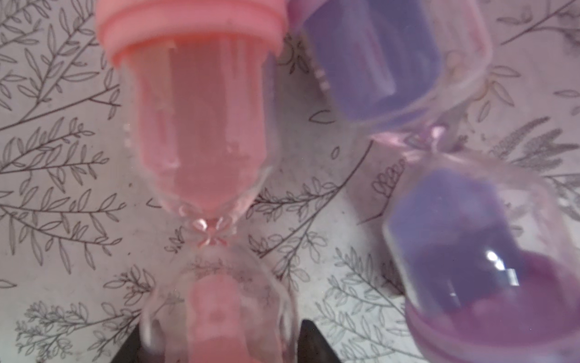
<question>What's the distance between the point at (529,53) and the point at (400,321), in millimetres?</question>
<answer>~89 mm</answer>
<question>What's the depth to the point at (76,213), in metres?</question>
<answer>~0.082 m</answer>
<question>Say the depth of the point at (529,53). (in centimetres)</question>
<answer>~11.2 cm</answer>
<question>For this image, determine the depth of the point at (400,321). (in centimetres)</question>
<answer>~11.1 cm</answer>
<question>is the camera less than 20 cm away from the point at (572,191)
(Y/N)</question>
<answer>Y</answer>
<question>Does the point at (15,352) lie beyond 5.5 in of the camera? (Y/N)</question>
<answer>N</answer>
